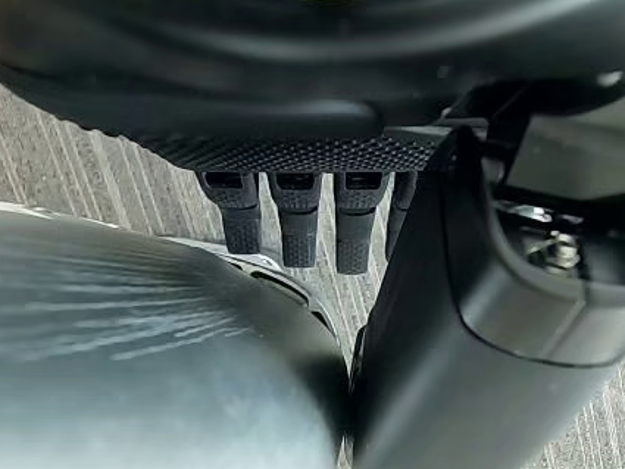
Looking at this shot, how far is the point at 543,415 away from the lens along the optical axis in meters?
0.069

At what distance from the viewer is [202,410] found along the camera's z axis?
2.78 inches

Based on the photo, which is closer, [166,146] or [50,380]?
[50,380]

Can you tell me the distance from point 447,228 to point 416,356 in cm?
2.2

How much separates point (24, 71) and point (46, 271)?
2.8cm

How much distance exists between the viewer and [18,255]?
0.221ft

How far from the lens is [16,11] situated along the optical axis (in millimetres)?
49

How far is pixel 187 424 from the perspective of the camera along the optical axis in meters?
0.068

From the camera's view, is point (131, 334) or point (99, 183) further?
point (99, 183)

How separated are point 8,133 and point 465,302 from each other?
30.34 inches

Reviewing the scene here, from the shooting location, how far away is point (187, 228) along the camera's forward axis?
2.272 feet

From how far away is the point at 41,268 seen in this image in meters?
0.068

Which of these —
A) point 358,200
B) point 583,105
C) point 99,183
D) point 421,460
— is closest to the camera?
point 583,105

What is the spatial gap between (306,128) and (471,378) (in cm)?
4.5

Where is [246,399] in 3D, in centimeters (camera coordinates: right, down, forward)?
(-1.2, 2.9, 7.8)

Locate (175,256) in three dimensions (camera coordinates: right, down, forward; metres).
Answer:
(-0.030, 0.005, 0.099)

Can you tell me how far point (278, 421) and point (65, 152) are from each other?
2.299 ft

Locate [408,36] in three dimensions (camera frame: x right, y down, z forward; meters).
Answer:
(0.010, -0.021, 0.047)

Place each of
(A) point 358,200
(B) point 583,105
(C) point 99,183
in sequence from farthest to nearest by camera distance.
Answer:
(C) point 99,183 > (A) point 358,200 > (B) point 583,105

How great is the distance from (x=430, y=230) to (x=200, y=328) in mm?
45

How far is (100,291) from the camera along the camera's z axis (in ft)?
0.237

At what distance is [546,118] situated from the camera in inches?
2.11

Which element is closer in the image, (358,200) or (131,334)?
(131,334)
